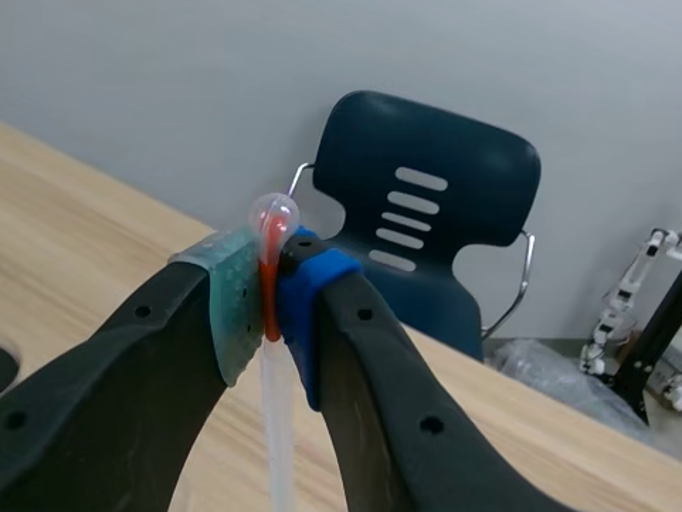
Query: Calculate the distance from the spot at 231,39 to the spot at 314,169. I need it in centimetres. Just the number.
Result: 30.2
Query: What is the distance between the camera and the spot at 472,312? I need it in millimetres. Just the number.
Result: 1192
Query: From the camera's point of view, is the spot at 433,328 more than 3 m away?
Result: No.
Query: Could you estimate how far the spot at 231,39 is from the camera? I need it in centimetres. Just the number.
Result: 105.2
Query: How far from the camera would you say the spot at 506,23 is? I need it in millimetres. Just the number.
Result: 1094
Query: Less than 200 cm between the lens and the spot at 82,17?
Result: Yes.
